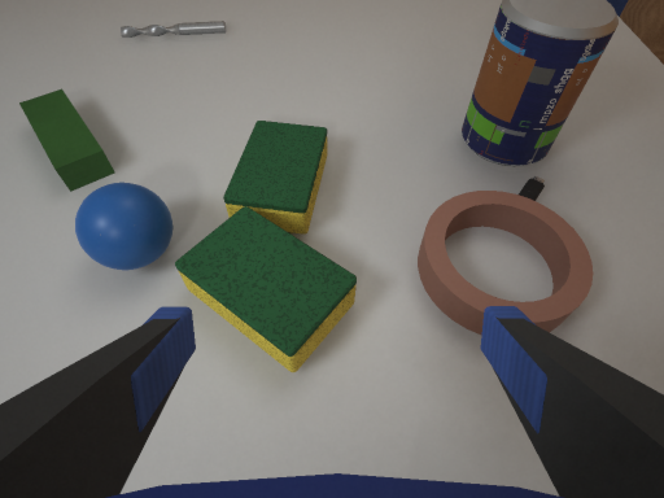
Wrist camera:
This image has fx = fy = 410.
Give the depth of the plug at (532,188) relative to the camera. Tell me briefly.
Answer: Roughly 31.1 cm from the viewpoint.
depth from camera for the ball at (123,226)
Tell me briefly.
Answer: Roughly 23.3 cm.
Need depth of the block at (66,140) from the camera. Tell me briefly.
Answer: The block at (66,140) sits about 31.5 cm away.
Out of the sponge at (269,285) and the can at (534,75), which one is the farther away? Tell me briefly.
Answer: The can is farther.
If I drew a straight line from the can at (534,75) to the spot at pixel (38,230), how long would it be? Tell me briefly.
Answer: It comes to 35.9 cm.
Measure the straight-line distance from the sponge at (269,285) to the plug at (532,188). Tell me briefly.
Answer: About 21.5 cm, straight-line.
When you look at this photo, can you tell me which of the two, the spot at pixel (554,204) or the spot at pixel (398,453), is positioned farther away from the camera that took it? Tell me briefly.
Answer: The spot at pixel (554,204) is the farther one.
